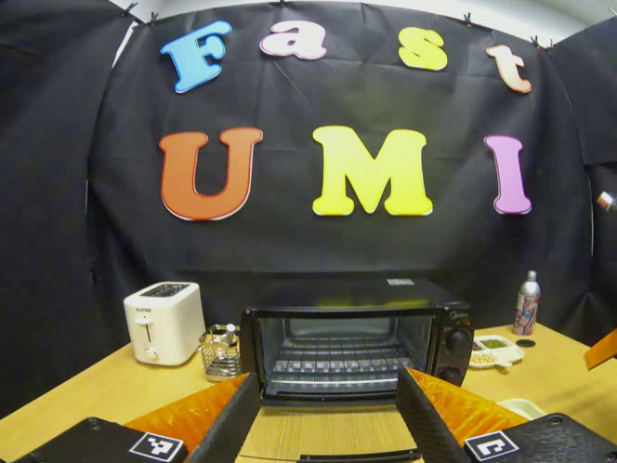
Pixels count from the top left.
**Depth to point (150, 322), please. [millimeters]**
about 485 mm

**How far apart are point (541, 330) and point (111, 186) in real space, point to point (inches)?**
about 54.6 in

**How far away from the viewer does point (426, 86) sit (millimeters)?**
about 871 mm

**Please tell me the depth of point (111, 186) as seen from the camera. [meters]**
about 0.798 m

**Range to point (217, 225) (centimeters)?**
about 83.1 cm

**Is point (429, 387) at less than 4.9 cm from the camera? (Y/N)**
N

